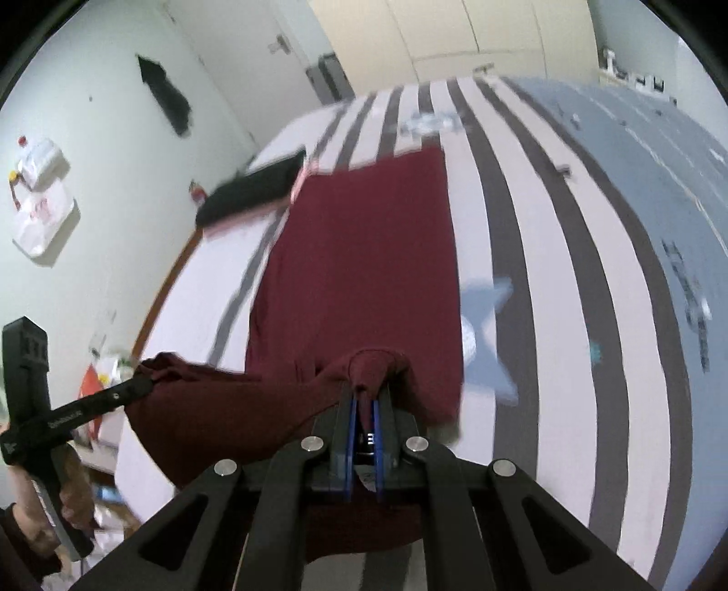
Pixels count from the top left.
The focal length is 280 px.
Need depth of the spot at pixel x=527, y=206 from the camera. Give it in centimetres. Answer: around 31.7 cm
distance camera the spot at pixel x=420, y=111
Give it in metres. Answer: around 0.601 m
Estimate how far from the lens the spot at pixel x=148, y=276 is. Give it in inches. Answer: around 56.2 in
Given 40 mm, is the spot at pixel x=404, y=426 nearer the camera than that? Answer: no
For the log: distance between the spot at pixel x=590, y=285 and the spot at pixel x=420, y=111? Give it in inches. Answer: around 25.5 in
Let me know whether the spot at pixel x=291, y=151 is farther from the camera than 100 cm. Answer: no
